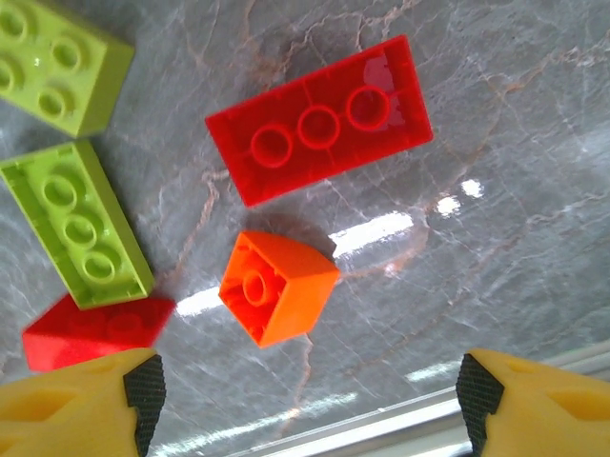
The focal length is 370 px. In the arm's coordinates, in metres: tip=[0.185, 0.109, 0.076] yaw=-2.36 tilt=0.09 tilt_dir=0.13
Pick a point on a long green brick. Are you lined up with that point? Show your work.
Long green brick: pixel (58, 185)
Spot straight below the gripper: (319, 268)
Gap right in the picture ≈ -0.098 m
Gap up in the picture ≈ 0.029 m
Picture right, in the arm's axes = (cos(yaw), sin(yaw)) = (cos(-2.36), sin(-2.36)) = (-0.710, -0.704)
Picture up, in the arm's axes = (-sin(yaw), cos(yaw)) = (0.704, -0.710)
Move = gap right × picture right + gap up × picture up = -0.098 × (-0.710, -0.704) + 0.029 × (0.704, -0.710) = (0.090, 0.048) m
Target = tip + move = (0.185, 0.109) + (0.090, 0.048) = (0.275, 0.157) m
Length of the move = √(0.090² + 0.048²) = 0.102 m
Lined up (within 0.02 m)? 0.102 ≥ 0.02, so no
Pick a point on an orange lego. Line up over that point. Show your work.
Orange lego: pixel (278, 281)
Spot straight below the gripper: (319, 268)
Gap right in the picture ≈ -0.015 m
Gap up in the picture ≈ -0.004 m
Picture right, in the arm's axes = (cos(yaw), sin(yaw)) = (cos(-2.36), sin(-2.36)) = (-0.710, -0.704)
Picture up, in the arm's axes = (-sin(yaw), cos(yaw)) = (0.704, -0.710)
Move = gap right × picture right + gap up × picture up = -0.015 × (-0.710, -0.704) + (-0.004) × (0.704, -0.710) = (0.008, 0.013) m
Target = tip + move = (0.185, 0.109) + (0.008, 0.013) = (0.193, 0.122) m
Length of the move = √(0.008² + 0.013²) = 0.015 m
Lined up before moving (within 0.02 m)? 0.015 < 0.02, so yes
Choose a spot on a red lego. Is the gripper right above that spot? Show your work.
Red lego: pixel (353, 113)
Spot straight below the gripper: (319, 268)
Gap right in the picture ≈ 0.010 m
Gap up in the picture ≈ 0.055 m
Picture right, in the arm's axes = (cos(yaw), sin(yaw)) = (cos(-2.36), sin(-2.36)) = (-0.710, -0.704)
Picture up, in the arm's axes = (-sin(yaw), cos(yaw)) = (0.704, -0.710)
Move = gap right × picture right + gap up × picture up = 0.010 × (-0.710, -0.704) + 0.055 × (0.704, -0.710) = (0.032, -0.046) m
Target = tip + move = (0.185, 0.109) + (0.032, -0.046) = (0.217, 0.063) m
Length of the move = √(0.032² + (-0.046)²) = 0.056 m
Lined up (within 0.02 m)? 0.056 ≥ 0.02, so no
